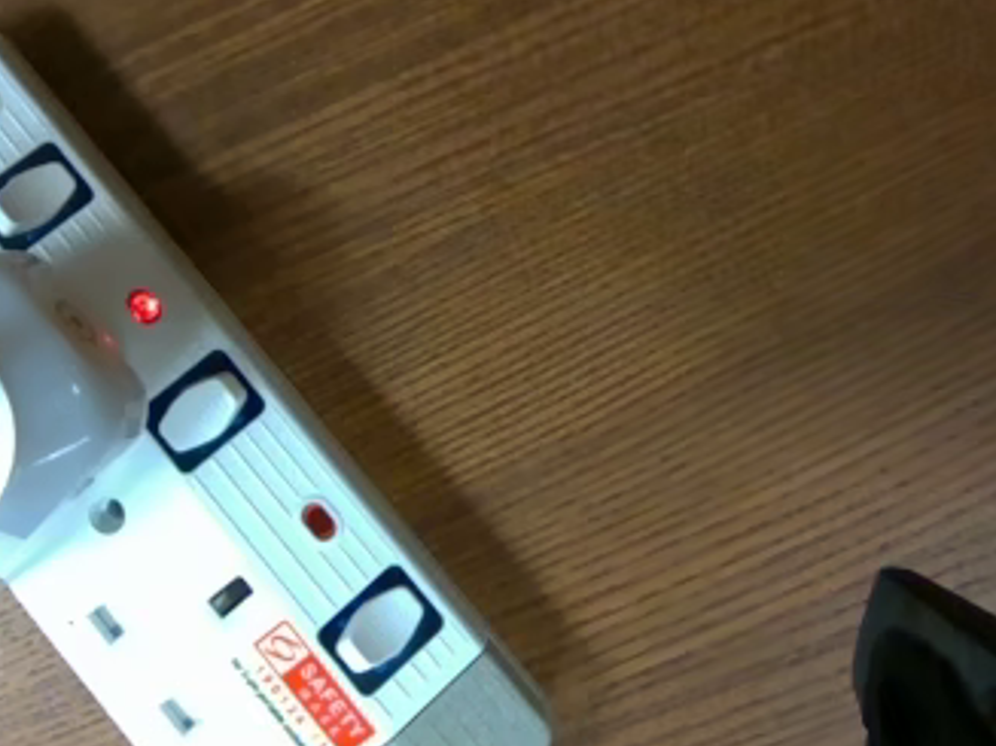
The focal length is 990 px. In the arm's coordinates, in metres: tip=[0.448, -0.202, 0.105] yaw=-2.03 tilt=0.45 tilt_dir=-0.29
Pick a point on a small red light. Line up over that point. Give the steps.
Small red light: pixel (321, 525)
Going straight down, the gripper lands at: (429, 424)
Offset right in the picture ~ -0.020 m
Offset up in the picture ~ -0.016 m
Picture right, in the arm's axes = (cos(yaw), sin(yaw)) = (cos(-2.03), sin(-2.03)) = (-0.443, -0.896)
Picture up, in the arm's axes = (-sin(yaw), cos(yaw)) = (0.896, -0.443)
Move = offset right * picture right + offset up * picture up = -0.020 * (-0.443, -0.896) + (-0.016) * (0.896, -0.443) = (-0.005, 0.025) m
Target = tip + move = (0.448, -0.202) + (-0.005, 0.025) = (0.443, -0.177) m
Length of the move = sqrt((-0.005)**2 + 0.025**2) = 0.025 m
Lined up already (within 0.02 m)? 0.025 >= 0.02, so no
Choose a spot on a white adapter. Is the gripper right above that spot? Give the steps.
White adapter: pixel (126, 479)
Going straight down, the gripper lands at: (429, 424)
Offset right in the picture ~ -0.057 m
Offset up in the picture ~ -0.008 m
Picture right, in the arm's axes = (cos(yaw), sin(yaw)) = (cos(-2.03), sin(-2.03)) = (-0.443, -0.896)
Picture up, in the arm's axes = (-sin(yaw), cos(yaw)) = (0.896, -0.443)
Move = offset right * picture right + offset up * picture up = -0.057 * (-0.443, -0.896) + (-0.008) * (0.896, -0.443) = (0.018, 0.055) m
Target = tip + move = (0.448, -0.202) + (0.018, 0.055) = (0.466, -0.147) m
Length of the move = sqrt(0.018**2 + 0.055**2) = 0.058 m
Lined up (within 0.02 m)? 0.058 >= 0.02, so no
